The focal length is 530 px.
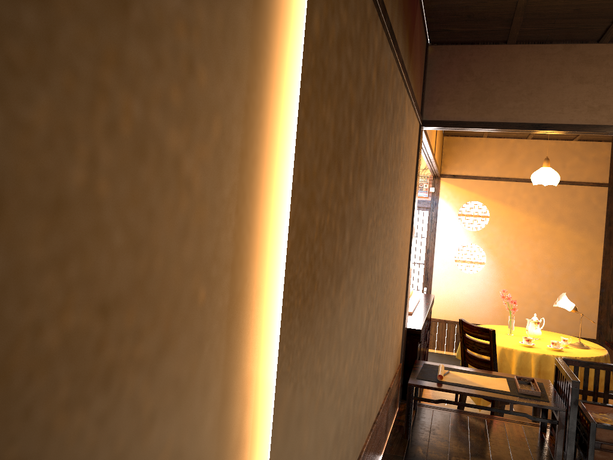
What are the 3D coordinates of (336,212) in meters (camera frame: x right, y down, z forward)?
(0.08, -0.01, 1.45)

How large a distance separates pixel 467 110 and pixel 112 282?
138 inches

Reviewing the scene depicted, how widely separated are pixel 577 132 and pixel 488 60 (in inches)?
30.6

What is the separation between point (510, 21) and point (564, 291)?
4.88 meters

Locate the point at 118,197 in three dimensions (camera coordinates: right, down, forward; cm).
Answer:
(-21, -2, 60)

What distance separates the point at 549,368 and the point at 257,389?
428 centimetres

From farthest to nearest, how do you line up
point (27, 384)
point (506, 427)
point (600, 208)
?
point (600, 208)
point (506, 427)
point (27, 384)

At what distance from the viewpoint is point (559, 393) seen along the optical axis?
3.33 m

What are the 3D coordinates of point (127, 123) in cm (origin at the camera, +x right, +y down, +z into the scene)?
(-21, -11, 61)

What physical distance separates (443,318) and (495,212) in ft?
5.44

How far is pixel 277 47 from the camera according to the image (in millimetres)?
1095

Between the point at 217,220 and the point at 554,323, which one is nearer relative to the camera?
the point at 217,220

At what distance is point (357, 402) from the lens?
206 cm

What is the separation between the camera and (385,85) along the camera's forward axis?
6.96ft

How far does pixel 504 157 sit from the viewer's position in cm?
733

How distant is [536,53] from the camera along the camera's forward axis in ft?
11.9

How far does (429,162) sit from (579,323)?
10.5 feet

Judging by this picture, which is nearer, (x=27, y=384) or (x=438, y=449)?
(x=27, y=384)

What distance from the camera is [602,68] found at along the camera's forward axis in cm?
352

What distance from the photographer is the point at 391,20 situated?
212 cm

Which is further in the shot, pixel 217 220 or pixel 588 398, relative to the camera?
pixel 588 398

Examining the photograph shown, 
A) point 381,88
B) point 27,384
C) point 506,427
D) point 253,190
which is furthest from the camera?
point 506,427

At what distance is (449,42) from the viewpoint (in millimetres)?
3781
